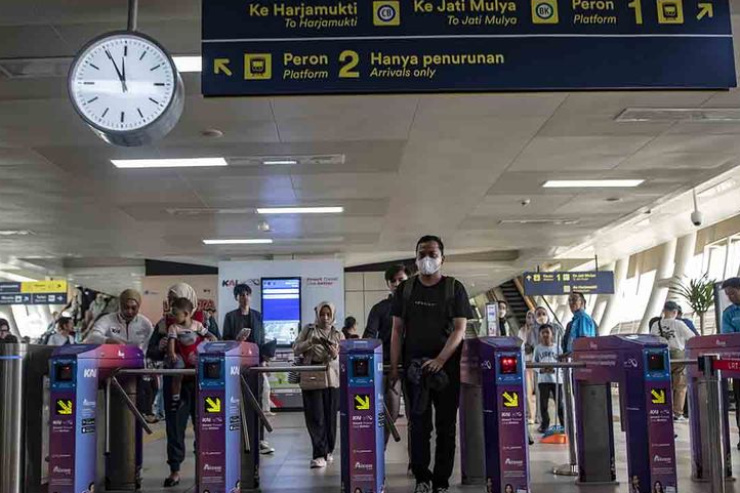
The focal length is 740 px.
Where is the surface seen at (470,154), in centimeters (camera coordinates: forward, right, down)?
(860, 117, -107)

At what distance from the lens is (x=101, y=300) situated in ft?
94.0

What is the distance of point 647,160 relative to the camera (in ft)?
30.4

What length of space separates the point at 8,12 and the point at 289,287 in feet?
30.6

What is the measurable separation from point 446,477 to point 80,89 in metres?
3.15

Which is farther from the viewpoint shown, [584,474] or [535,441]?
[535,441]

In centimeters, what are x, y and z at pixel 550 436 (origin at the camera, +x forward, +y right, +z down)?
(797, 195, 205)

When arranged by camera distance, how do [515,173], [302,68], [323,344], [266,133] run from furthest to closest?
[515,173] > [266,133] > [323,344] > [302,68]

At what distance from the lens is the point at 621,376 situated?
4.63 metres

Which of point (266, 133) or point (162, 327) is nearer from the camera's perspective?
point (162, 327)

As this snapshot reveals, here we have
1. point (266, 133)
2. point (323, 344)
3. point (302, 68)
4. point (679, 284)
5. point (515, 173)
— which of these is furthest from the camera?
point (679, 284)

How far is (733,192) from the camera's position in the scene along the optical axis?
14.4 meters

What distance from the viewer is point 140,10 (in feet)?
16.2

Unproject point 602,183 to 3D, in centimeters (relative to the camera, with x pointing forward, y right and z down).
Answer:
(1054, 330, -89)

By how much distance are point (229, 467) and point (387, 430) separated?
1.22 m

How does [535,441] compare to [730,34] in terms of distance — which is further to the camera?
[535,441]

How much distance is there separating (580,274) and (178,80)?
49.1 feet

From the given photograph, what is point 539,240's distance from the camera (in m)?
15.8

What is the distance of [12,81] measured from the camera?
19.9ft

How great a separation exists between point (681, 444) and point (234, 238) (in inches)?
369

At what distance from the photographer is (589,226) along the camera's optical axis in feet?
46.3

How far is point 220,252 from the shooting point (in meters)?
16.4

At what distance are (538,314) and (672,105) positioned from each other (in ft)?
12.1
